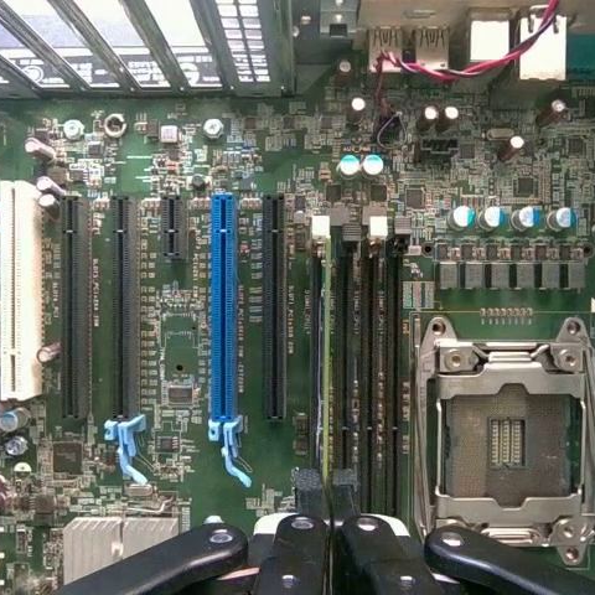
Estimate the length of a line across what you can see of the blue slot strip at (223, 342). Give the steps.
Physical size ≈ 11.0 cm
Endpoints: (216, 193), (230, 475)
Size in the image = sqrt((230 - 216)^2 + (475 - 193)^2) = 282 px
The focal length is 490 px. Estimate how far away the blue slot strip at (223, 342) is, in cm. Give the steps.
Depth = focal length * physical size / size in the image = 490 * 11.0 / 282 = 19.1 cm
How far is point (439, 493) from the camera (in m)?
0.199
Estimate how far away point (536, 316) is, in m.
0.203
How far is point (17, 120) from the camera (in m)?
0.204
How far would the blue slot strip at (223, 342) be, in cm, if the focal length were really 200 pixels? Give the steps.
Depth = focal length * physical size / size in the image = 200 * 11.0 / 282 = 7.8 cm
